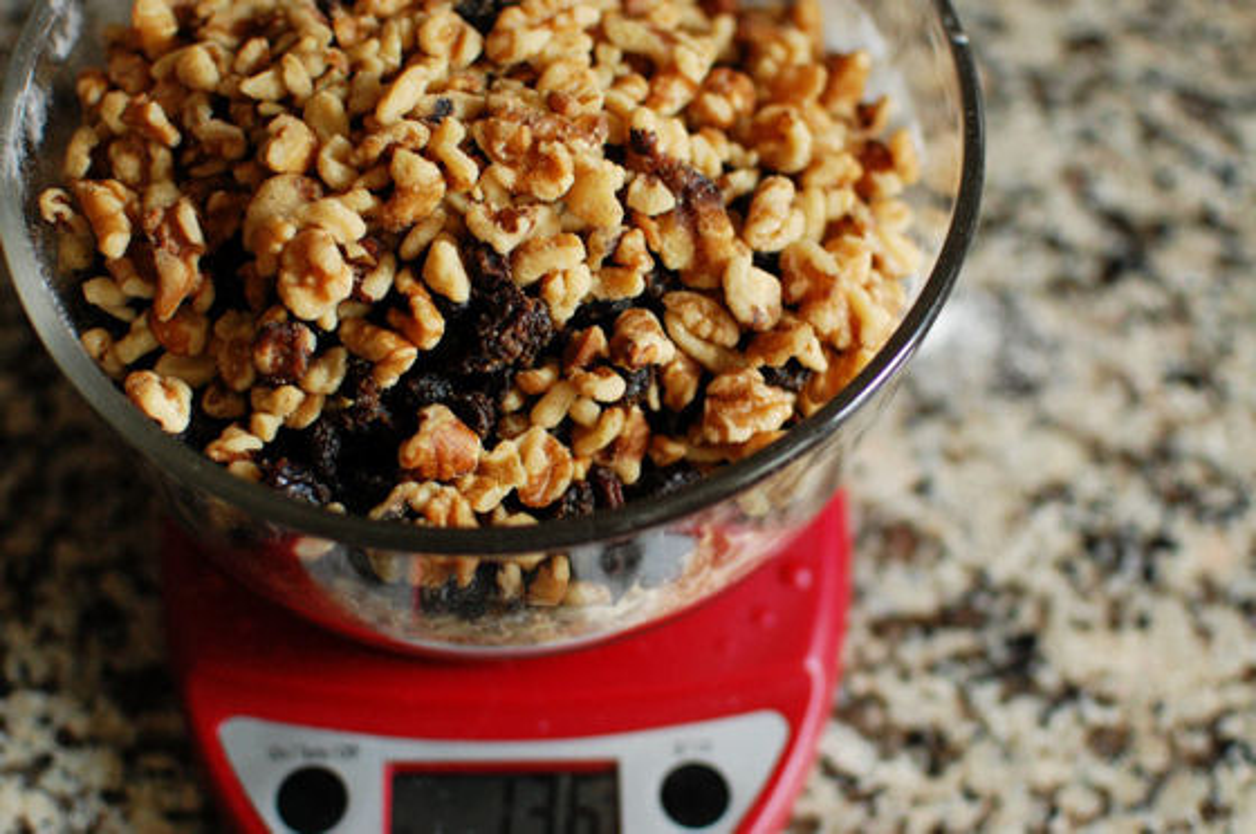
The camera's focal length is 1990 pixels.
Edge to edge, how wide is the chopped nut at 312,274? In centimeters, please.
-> 1.3 centimetres
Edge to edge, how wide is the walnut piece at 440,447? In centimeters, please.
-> 1.3 centimetres
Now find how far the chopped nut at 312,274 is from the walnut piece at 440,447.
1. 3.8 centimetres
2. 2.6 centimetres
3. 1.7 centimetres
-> 1.
